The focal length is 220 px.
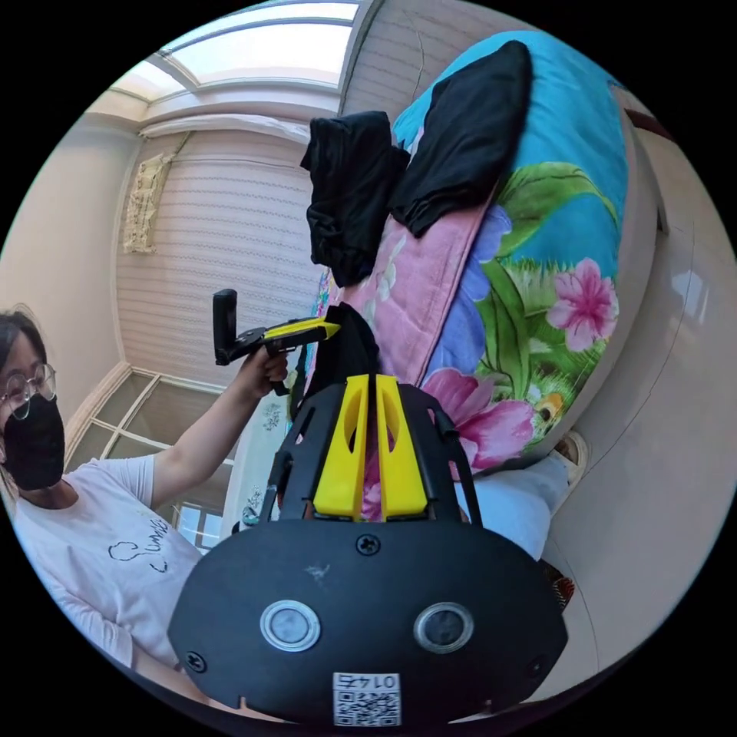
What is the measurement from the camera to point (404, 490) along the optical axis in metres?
0.063

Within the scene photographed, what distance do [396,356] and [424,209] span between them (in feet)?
0.699

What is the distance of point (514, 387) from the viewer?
0.717 feet

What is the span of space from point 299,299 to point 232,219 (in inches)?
51.61

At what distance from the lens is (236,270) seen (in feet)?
6.995

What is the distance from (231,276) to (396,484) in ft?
9.567

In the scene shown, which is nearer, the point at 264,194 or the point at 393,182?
the point at 393,182

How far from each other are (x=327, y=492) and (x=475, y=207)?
275 millimetres

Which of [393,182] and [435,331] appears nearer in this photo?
[435,331]

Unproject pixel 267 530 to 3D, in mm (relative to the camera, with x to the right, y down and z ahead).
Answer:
(-27, 42, 46)

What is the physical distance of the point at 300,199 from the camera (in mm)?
1856

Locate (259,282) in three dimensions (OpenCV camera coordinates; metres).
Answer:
(-1.264, -1.109, 2.269)

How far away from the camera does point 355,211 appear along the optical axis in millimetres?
467

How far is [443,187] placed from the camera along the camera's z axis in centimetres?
17.9

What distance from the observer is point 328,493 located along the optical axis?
62 mm

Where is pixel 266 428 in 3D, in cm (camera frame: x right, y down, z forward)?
(-122.6, 66.5, 245.1)

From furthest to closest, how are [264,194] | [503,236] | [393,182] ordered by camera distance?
[264,194], [393,182], [503,236]

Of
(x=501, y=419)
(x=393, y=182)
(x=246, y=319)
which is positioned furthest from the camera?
(x=246, y=319)

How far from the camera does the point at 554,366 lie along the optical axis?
183 millimetres

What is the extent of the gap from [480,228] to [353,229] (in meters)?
0.411

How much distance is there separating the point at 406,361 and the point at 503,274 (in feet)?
0.532

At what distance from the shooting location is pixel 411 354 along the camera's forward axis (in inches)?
10.98

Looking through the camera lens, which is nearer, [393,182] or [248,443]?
[393,182]
